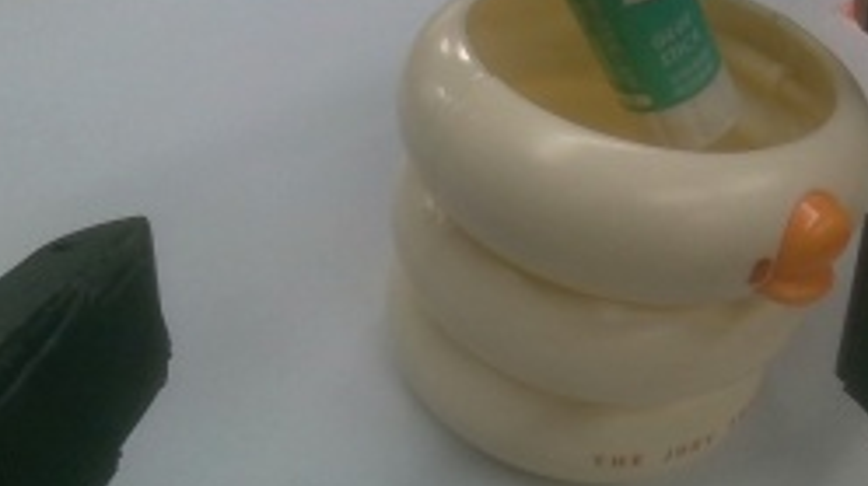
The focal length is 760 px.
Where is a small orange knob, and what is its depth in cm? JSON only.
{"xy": [789, 277], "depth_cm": 13.5}
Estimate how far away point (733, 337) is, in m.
0.153
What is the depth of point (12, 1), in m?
0.354
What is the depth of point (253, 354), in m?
0.215
